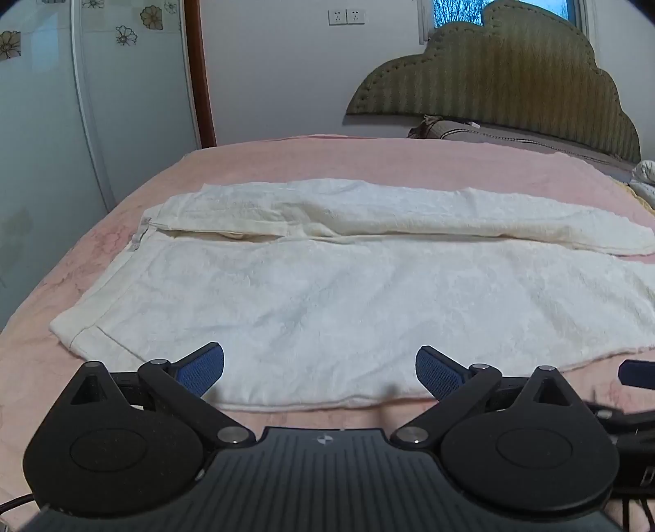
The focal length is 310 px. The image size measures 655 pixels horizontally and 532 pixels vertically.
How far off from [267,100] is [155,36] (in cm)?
65.2

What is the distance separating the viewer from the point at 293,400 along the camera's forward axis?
0.162 metres

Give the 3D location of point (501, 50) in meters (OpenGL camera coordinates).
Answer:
(0.847, 1.061, -0.975)

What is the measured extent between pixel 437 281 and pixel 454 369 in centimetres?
16.0

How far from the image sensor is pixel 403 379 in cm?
17.0

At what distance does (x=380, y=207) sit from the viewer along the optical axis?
1.036ft

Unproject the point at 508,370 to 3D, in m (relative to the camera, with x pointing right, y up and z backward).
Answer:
(0.121, -0.063, -0.167)

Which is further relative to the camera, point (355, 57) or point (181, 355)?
point (355, 57)

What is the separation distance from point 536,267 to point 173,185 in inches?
22.70

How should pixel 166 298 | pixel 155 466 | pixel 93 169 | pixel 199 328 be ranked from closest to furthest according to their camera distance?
pixel 155 466
pixel 199 328
pixel 166 298
pixel 93 169

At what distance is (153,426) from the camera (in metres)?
0.058

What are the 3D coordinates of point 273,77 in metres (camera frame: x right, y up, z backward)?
(-0.241, 0.936, -1.227)

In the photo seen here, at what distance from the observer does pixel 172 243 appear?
30.3 centimetres

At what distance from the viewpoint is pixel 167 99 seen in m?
1.013

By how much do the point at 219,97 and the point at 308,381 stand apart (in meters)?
1.548

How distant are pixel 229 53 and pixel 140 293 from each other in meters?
1.440

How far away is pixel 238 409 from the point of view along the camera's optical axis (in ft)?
0.527

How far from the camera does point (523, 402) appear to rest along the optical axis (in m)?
0.066

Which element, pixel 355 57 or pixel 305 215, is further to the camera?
pixel 355 57

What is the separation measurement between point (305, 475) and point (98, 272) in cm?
32.8

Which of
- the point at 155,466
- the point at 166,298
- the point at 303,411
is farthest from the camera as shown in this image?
the point at 166,298

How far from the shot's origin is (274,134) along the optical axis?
1411mm

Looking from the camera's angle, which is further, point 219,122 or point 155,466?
point 219,122
